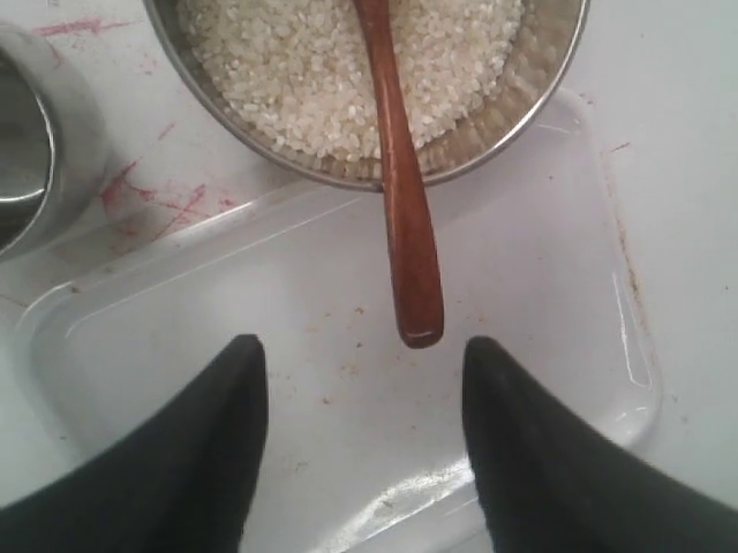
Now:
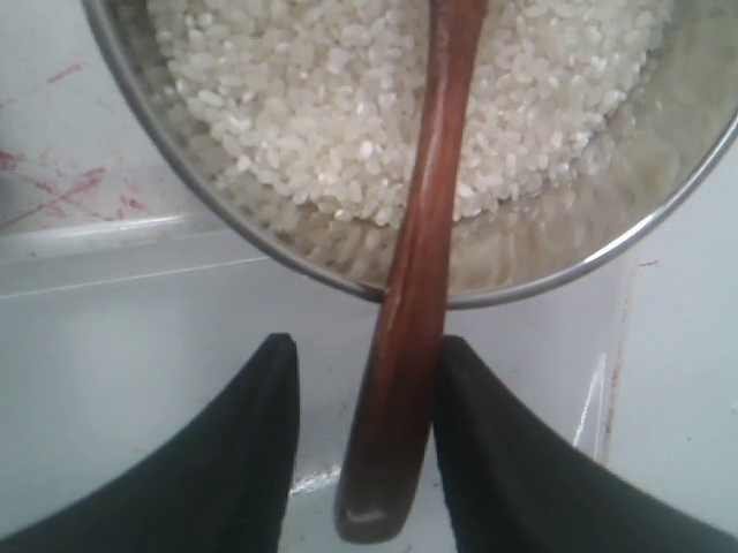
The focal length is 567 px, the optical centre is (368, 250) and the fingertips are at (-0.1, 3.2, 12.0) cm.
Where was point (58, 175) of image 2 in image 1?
[178, 196]
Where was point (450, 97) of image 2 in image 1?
[382, 57]
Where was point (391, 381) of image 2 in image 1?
[401, 230]
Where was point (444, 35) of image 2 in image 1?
[369, 24]
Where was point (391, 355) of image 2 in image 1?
[396, 215]
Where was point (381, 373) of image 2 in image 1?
[394, 229]
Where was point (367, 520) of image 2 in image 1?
[420, 335]
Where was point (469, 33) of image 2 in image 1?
[383, 17]
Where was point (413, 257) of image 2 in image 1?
[390, 155]
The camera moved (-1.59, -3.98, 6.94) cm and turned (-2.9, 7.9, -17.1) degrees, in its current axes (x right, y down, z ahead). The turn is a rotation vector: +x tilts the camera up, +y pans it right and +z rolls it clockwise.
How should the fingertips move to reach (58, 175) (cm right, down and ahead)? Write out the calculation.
Match in image 1: (178, 196)
Lens distortion: small
With the camera's turn undone = (178, 196) rotated by (2.9, -7.9, 17.1) degrees = (116, 94)
Shift in y = 94 - 175 = -81 px
Pixels from centre = 94 - 250 = -156 px
Depth = (focal length * move down - pixels from centre * move ahead) / shift = (567 * (-3.98) - (-156) * 6.94) / (-81) = (-2256.66 - (-1082.64)) / (-81) = -1174.02 / (-81) = 14.5 cm
Right of the camera = (x - centre x) * depth / focal length = (58 - 368) * 14.5 / 567 = -7.9 cm
Down from the camera = (y - centre y) * depth / focal length = (175 - 250) * 14.5 / 567 = -1.9 cm
From the fingertips = (right, down, depth) - fingertips = (-7.9, -1.9, 14.5) - (-0.1, 3.2, 12.0) = (-7.8, -5.1, 2.5) cm
Would closing now pinch that exact spot? no
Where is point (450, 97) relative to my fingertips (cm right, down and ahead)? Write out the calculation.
Match in image 1: (382, 57)
Lens distortion: small
With the camera's turn undone = (382, 57) rotated by (2.9, -7.9, 17.1) degrees = (366, 26)
Shift in x = 366 - 450 = -84 px
Pixels from centre = 366 - 368 = -2 px
Depth = (focal length * move right - pixels from centre * move ahead) / shift = (567 * (-1.59) - (-2) * 6.94) / (-84) = (-901.53 - (-13.88)) / (-84) = -887.65 / (-84) = 10.6 cm
Right of the camera = (x - centre x) * depth / focal length = (450 - 368) * 10.6 / 567 = 1.5 cm
Down from the camera = (y - centre y) * depth / focal length = (97 - 250) * 10.6 / 567 = -2.9 cm
From the fingertips = (right, down, depth) - fingertips = (1.5, -2.9, 10.6) - (-0.1, 3.2, 12.0) = (1.6, -6.1, -1.4) cm
Would closing now pinch that exact spot? no
